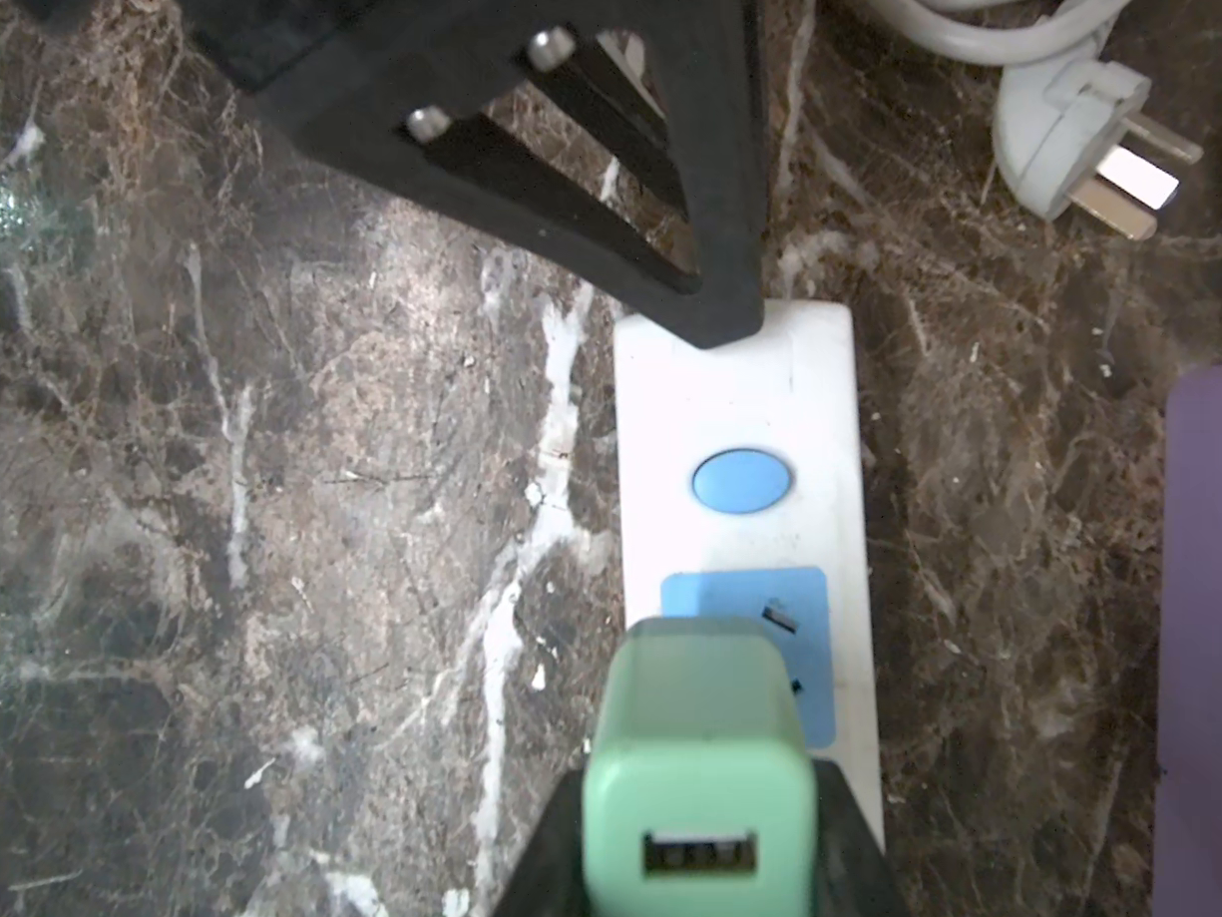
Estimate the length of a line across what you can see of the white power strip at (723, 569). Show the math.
Actual size ≈ 4.9 cm
Endpoints: (623, 576), (866, 561)
Apparent size = √((866 - 623)² + (576 - 561)²) = 243 px
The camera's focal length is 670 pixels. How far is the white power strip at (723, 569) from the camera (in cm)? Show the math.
Distance = focal length × actual size / apparent size = 670 × 4.9 / 243 = 13.5 cm
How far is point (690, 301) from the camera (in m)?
0.124
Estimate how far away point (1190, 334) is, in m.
0.166
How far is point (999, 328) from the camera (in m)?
0.167
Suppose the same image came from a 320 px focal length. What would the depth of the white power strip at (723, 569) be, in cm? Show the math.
Distance = focal length × actual size / apparent size = 320 × 4.9 / 243 = 6.5 cm
